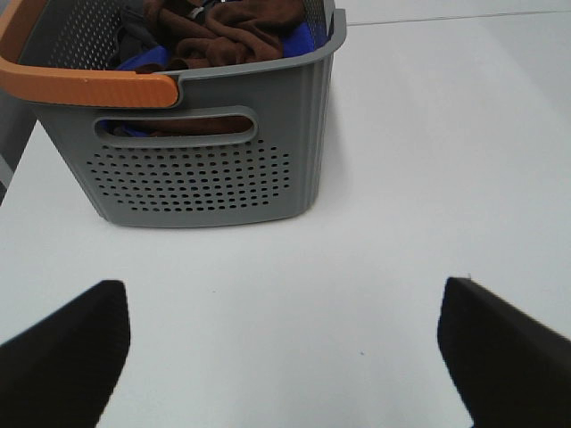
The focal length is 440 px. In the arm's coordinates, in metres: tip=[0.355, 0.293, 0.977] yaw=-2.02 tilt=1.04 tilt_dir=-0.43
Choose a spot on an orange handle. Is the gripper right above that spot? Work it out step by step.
Orange handle: at (85, 85)
Spot straight below the gripper: below the picture
Gap right in the picture: about -0.133 m
Gap up in the picture: about 0.191 m
Picture right, in the arm's axes = (cos(yaw), sin(yaw)) = (cos(-2.02), sin(-2.02)) = (-0.434, -0.901)
Picture up, in the arm's axes = (-sin(yaw), cos(yaw)) = (0.901, -0.434)
Move = gap right * picture right + gap up * picture up = -0.133 * (-0.434, -0.901) + 0.191 * (0.901, -0.434) = (0.230, 0.037) m
Target = tip + move = (0.355, 0.293) + (0.230, 0.037) = (0.585, 0.330) m
Distance to move = sqrt(0.230^2 + 0.037^2) = 0.233 m
Lined up (within 0.02 m)? 0.233 >= 0.02, so no
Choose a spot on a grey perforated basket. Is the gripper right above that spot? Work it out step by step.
Grey perforated basket: at (206, 170)
Spot straight below the gripper: below the picture
Gap right in the picture: about -0.066 m
Gap up in the picture: about 0.197 m
Picture right, in the arm's axes = (cos(yaw), sin(yaw)) = (cos(-2.02), sin(-2.02)) = (-0.434, -0.901)
Picture up, in the arm's axes = (-sin(yaw), cos(yaw)) = (0.901, -0.434)
Move = gap right * picture right + gap up * picture up = -0.066 * (-0.434, -0.901) + 0.197 * (0.901, -0.434) = (0.206, -0.026) m
Target = tip + move = (0.355, 0.293) + (0.206, -0.026) = (0.561, 0.267) m
Distance to move = sqrt(0.206^2 + (-0.026)^2) = 0.208 m
Lined up (within 0.02 m)? 0.208 >= 0.02, so no
